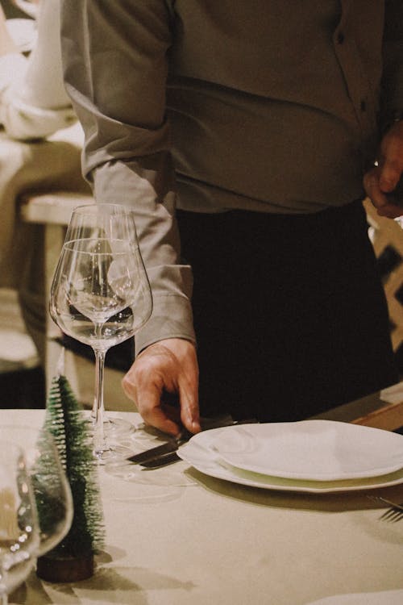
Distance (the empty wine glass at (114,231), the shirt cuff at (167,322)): 0.19 metres
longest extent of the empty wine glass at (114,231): 0.24 metres
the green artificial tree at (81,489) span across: 0.05 metres
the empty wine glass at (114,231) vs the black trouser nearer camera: the empty wine glass
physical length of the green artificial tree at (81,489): 0.17 metres
